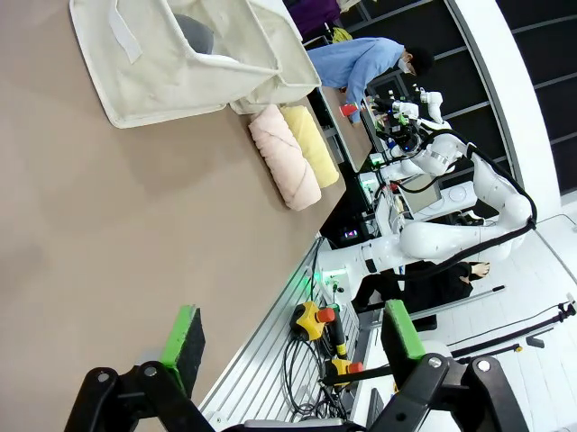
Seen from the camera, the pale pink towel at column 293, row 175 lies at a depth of 63.0cm.
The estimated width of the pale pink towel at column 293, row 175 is 7.3cm.
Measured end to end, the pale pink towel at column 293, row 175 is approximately 20.7cm.
